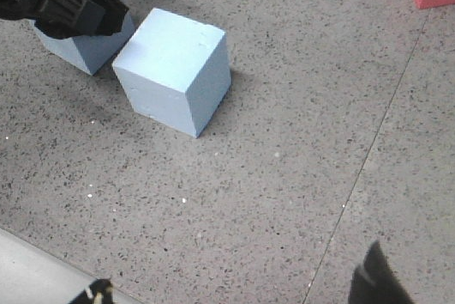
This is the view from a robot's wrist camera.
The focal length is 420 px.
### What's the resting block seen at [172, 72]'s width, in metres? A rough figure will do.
0.08 metres

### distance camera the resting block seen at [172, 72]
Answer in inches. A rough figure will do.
11 inches

